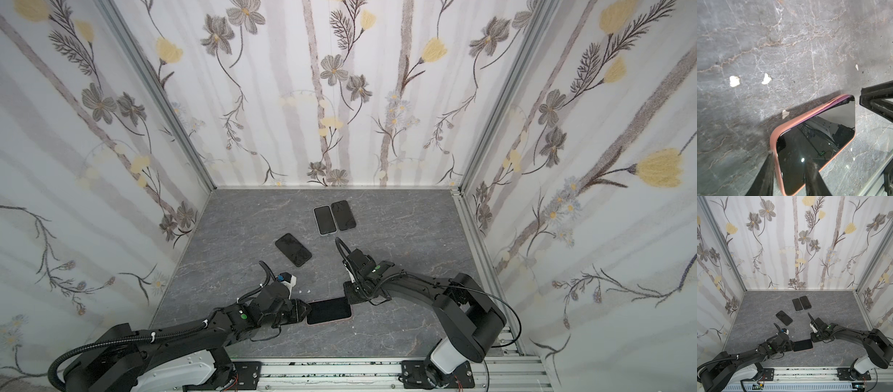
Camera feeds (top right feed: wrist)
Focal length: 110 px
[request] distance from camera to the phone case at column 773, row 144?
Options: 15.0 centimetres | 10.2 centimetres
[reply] 10.2 centimetres
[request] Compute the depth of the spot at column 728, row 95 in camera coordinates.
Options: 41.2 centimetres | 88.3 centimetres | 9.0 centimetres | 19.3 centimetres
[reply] 9.0 centimetres
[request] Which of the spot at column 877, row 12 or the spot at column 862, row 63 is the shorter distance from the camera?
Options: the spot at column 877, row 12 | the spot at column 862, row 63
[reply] the spot at column 862, row 63
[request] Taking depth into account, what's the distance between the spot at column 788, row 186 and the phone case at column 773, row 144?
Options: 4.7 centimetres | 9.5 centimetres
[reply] 4.7 centimetres
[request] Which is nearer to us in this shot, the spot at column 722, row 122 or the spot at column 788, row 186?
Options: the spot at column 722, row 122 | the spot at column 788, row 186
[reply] the spot at column 722, row 122
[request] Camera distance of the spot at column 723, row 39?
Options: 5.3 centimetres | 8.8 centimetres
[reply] 8.8 centimetres
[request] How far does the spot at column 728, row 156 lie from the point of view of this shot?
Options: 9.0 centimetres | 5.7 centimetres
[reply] 9.0 centimetres
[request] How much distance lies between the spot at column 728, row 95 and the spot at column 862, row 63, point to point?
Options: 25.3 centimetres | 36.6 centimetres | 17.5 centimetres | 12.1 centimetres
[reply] 25.3 centimetres
